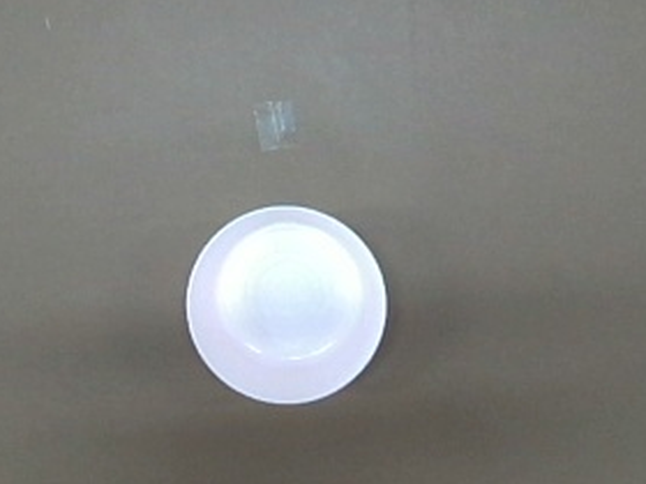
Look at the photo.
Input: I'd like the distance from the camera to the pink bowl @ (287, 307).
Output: 57.6 cm
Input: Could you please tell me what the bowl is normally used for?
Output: Holding or serving food.
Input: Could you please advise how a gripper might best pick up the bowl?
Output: Grip it gently by the rim.
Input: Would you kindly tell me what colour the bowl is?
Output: The bowl is white with a slight pinkish-lavender tint.
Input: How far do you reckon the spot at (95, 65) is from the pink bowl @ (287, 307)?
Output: 19.7 cm
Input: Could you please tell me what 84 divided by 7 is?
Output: 84 divided by 7 is 12.
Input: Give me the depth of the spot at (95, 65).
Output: 56.0 cm
